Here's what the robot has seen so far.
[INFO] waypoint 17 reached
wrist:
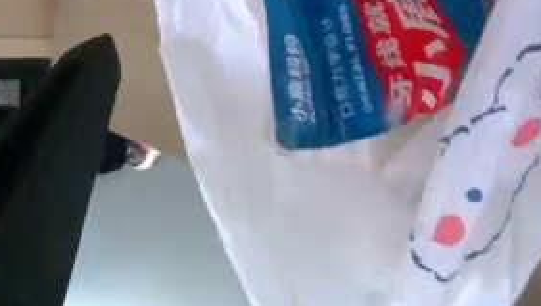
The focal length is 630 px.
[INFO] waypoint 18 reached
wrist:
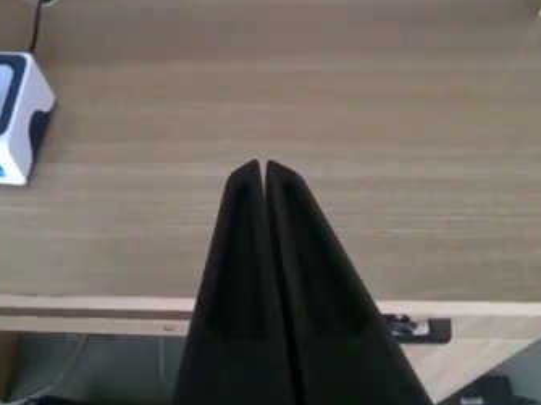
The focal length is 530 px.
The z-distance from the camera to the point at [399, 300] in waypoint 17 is 0.26 m.
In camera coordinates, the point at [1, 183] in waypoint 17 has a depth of 0.09 m.
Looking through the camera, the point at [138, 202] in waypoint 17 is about 1.90 m away.
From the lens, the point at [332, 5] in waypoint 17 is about 0.26 m away.
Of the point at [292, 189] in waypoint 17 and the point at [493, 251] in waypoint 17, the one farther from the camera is the point at [292, 189] in waypoint 17.
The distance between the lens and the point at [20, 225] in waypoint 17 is 0.09 m.
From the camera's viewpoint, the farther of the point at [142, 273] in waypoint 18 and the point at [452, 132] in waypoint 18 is the point at [452, 132] in waypoint 18.
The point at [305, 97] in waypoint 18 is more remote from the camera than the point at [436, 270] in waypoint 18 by 0.09 m.
